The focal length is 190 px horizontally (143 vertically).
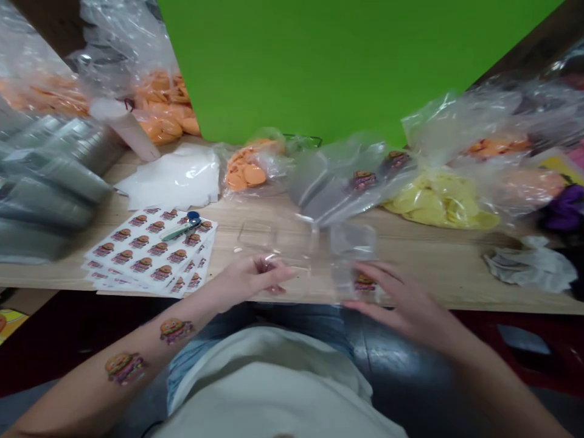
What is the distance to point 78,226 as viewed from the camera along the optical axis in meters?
0.348

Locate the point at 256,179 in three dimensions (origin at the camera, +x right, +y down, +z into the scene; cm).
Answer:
(-8.6, -12.5, 45.1)

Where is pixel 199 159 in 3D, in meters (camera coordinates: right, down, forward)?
(-0.258, -0.220, 0.501)

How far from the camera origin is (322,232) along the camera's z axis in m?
0.440

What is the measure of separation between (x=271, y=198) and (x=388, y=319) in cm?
36.2

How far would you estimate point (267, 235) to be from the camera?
0.431 meters

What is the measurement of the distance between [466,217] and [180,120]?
814mm

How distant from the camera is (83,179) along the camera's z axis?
0.346m

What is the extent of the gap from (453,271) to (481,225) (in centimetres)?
19.1

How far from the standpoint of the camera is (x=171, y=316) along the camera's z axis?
19.2cm

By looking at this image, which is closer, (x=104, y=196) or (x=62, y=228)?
(x=62, y=228)

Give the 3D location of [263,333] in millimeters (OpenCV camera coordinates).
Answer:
(-52, 274, 343)

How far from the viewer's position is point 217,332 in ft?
1.321

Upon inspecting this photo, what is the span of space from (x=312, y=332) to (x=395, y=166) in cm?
47.4

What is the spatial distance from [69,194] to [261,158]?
0.405m

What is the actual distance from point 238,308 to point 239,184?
1.487 ft

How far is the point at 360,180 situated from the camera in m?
0.319

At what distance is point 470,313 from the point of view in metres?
0.921

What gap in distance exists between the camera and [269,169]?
430mm
